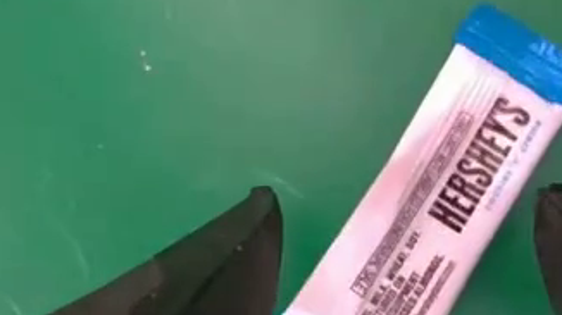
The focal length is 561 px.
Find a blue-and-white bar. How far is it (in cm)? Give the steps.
Position in the image: (433, 212)
Edges: (370, 185), (483, 251)
Size in pixels = √((483 − 370)² + (251 − 185)²) = 131 px
Physical size ≈ 2.7 cm
Depth = focal length × physical size ÷ size in pixels = 561 × 2.7 ÷ 131 = 11.6 cm
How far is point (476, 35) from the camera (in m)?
0.12
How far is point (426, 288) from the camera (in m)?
0.12
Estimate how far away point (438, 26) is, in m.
0.14
